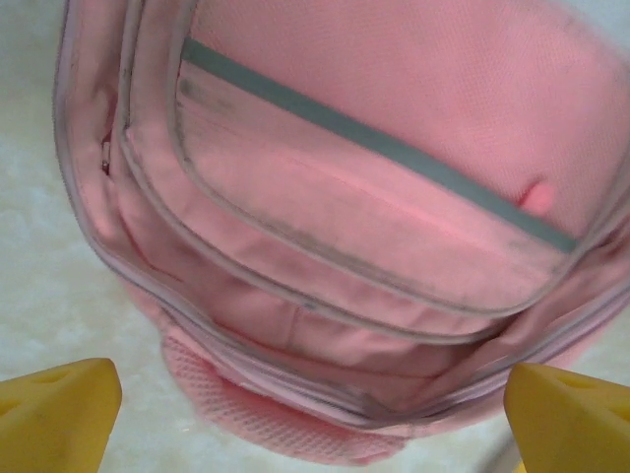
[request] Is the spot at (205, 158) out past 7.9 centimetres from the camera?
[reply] yes
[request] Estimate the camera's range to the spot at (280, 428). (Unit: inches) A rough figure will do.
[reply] 7 inches
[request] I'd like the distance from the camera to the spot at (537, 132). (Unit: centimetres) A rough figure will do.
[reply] 18 centimetres
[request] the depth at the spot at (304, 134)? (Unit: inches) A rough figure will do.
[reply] 7 inches
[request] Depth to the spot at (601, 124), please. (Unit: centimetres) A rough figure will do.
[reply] 18 centimetres
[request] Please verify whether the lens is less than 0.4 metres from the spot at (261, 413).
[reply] yes
